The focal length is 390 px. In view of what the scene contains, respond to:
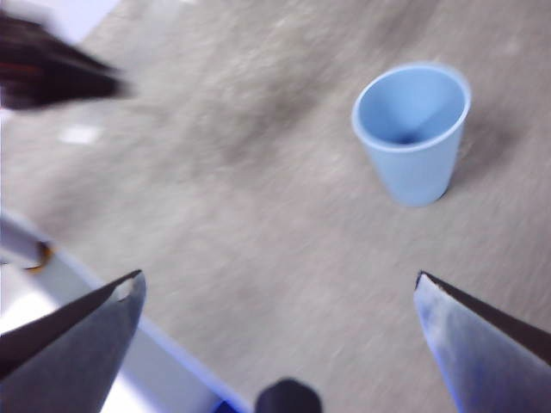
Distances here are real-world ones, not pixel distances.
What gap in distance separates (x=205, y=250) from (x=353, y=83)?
10.31 inches

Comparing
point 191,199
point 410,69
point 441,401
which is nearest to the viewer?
point 441,401

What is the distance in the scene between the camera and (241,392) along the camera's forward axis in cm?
33.5

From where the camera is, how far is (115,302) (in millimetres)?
93

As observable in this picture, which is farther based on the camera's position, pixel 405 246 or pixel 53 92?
pixel 405 246

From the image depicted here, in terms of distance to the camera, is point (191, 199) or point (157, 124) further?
point (157, 124)

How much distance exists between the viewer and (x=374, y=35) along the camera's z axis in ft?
1.618

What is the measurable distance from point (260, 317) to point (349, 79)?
0.975 feet

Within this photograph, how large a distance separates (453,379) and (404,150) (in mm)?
205

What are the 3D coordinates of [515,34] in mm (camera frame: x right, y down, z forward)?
(249, -183, 416)

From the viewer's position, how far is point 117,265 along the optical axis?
0.457m

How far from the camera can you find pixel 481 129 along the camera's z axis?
0.377 m

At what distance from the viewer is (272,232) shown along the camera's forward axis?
405mm

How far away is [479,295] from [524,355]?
10.51 inches

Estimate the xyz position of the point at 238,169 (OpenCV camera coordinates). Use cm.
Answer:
(-5.3, -4.4, 46.5)

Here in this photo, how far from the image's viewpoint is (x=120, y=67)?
0.673 m

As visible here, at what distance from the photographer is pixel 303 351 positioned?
13.19 inches

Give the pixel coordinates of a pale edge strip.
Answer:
(165, 351)
